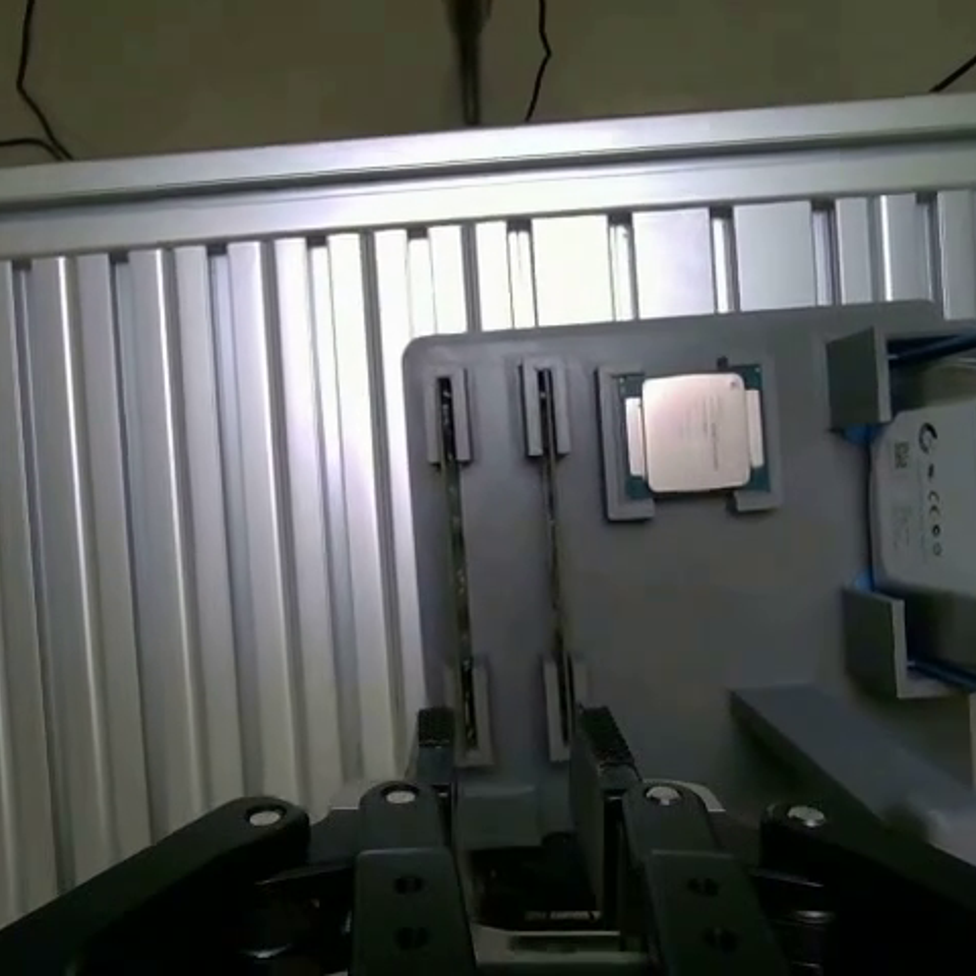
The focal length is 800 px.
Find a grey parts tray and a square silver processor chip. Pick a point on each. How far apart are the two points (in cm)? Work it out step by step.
Grey parts tray: pixel (700, 598), depth ≈ 30.3 cm
Square silver processor chip: pixel (696, 417), depth ≈ 29.0 cm
Offset across the image ≈ 6.8 cm
Depth offset = 30.3 − 29.0 = 1.3 cm
Total distance = √(offset across the image² + depth offset²) = √(6.8² + 1.3²) = 6.9 cm
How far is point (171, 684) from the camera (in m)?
0.32
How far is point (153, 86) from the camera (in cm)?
112.2
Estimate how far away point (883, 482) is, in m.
0.28
